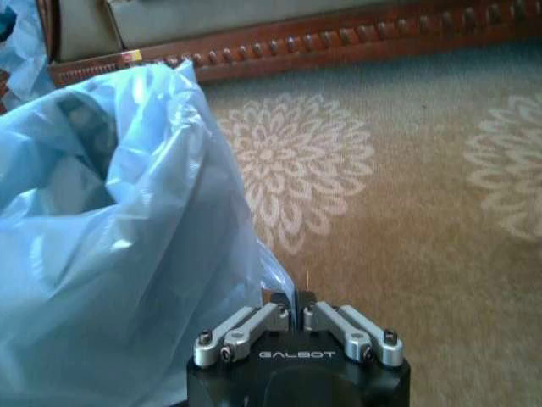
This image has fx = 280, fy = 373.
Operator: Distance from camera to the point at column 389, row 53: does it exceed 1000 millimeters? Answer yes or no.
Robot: No
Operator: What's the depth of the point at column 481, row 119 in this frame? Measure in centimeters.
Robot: 53.4
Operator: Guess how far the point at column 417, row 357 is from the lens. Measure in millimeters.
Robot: 319
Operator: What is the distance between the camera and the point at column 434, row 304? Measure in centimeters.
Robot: 34.9
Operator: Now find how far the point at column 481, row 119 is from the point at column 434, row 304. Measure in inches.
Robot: 13.9
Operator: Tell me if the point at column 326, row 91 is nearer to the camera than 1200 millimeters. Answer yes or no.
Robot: Yes
